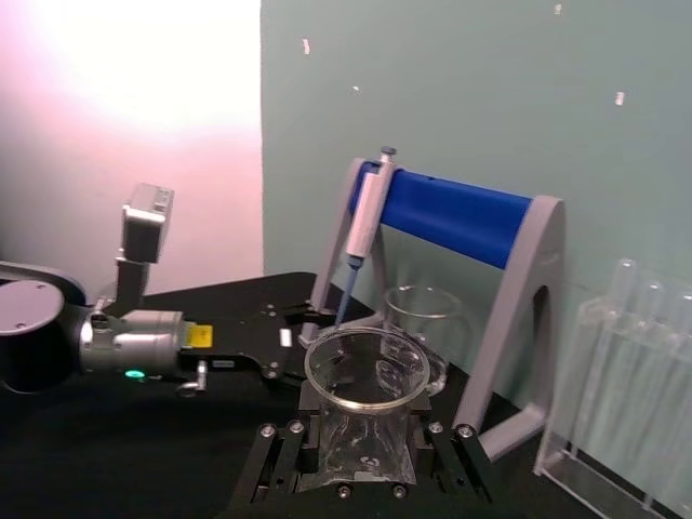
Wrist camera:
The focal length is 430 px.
The point at (x=118, y=457) has a depth from the camera of 40.9 cm.
The point at (x=625, y=71) and the point at (x=604, y=484) sit about 38.7 cm from each other.
Measured in 3D, the distance from the point at (x=262, y=30) to the point at (x=118, y=457) is 90.0 cm.
In the depth comparison of the point at (x=581, y=477) and the point at (x=131, y=261), the closer one is the point at (x=131, y=261).
